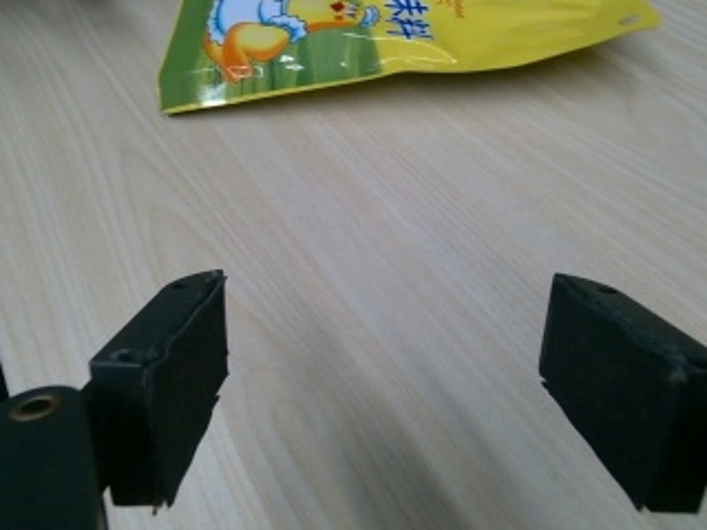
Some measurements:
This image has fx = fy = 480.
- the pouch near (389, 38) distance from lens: 20.1 cm
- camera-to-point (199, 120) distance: 21.2 cm
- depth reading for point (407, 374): 14.3 cm
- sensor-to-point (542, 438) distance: 13.0 cm
